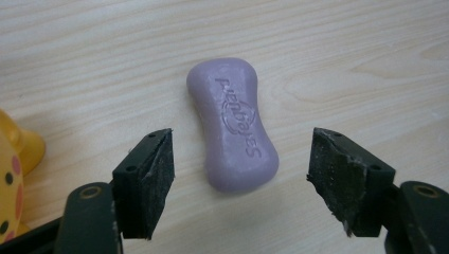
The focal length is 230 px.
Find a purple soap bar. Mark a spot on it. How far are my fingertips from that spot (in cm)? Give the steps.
Where the fingertips would meet: at (244, 142), depth ≈ 11.4 cm
Purple soap bar: at (241, 159), depth ≈ 14.6 cm
Ahead = object depth - fingertip depth = 14.6 - 11.4 = 3.2 cm
Right of the fingertips ≈ 0.1 cm
Down from the fingertips ≈ 1.3 cm
Total distance = √(ahead² + right² + down²) = √(3.2² + 0.1² + 1.3²) = 3.5 cm
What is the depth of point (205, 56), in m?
0.190
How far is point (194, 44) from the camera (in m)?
0.190
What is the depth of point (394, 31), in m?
0.241
